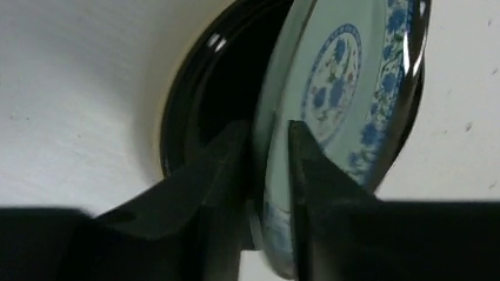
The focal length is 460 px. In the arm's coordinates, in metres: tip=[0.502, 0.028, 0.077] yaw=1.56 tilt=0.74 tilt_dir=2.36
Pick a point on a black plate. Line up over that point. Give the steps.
Black plate: at (213, 85)
Where the gripper would land: (214, 90)
Offset right in the picture: about -0.001 m
Offset up in the picture: about 0.002 m
Picture right, in the arm's axes = (cos(yaw), sin(yaw)) = (cos(1.56), sin(1.56)) = (0.011, 1.000)
Picture up, in the arm's axes = (-sin(yaw), cos(yaw)) = (-1.000, 0.011)
Move = offset right * picture right + offset up * picture up = -0.001 * (0.011, 1.000) + 0.002 * (-1.000, 0.011) = (-0.002, -0.001) m
New position = tip + move = (0.502, 0.028) + (-0.002, -0.001) = (0.500, 0.027) m
Distance to move = sqrt((-0.002)^2 + (-0.001)^2) = 0.002 m
Lined up before the move (within 0.02 m)? 0.002 < 0.02, so yes
